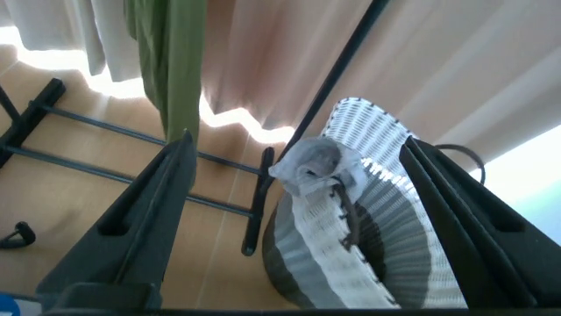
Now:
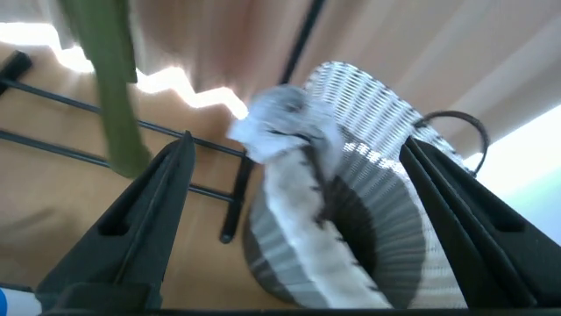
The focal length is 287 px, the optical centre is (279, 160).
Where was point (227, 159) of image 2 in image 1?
[245, 176]
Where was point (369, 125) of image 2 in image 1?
[379, 151]
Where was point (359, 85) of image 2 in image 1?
[372, 117]
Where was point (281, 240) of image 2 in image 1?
[307, 257]
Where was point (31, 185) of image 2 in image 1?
[73, 205]
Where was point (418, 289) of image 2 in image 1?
[426, 298]
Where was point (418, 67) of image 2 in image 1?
[421, 93]
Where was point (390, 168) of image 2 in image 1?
[399, 191]
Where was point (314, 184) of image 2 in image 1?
[341, 213]
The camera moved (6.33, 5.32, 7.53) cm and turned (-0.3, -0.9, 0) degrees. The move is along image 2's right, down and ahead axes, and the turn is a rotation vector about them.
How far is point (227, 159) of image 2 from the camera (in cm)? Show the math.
Same point in image 1: (245, 176)
Lens distortion: small
With the camera's turn undone = (245, 176) rotated by (0.3, 0.9, 0) degrees = (250, 174)
Shift in x = 250 − 227 = 23 px
Pixels from centre = 250 − 279 = -29 px
Depth = (focal length × move right − pixels from centre × move ahead) ÷ shift = (287 × 6.33 − (-29) × 7.53) ÷ 23 = (1816.71 − (-218.37)) ÷ 23 = 2035.08 ÷ 23 = 88.5 cm
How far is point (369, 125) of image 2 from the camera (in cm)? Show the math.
Same point in image 1: (379, 151)
Lens distortion: small
With the camera's turn undone = (379, 151) rotated by (0.3, 0.9, 0) degrees = (384, 149)
Shift in y = 149 − 125 = 24 px
Pixels from centre = 149 − 160 = -11 px
Depth = (focal length × move down − pixels from centre × move ahead) ÷ shift = (287 × 5.32 − (-11) × 7.53) ÷ 24 = (1526.84 − (-82.83)) ÷ 24 = 1609.67 ÷ 24 = 67.1 cm
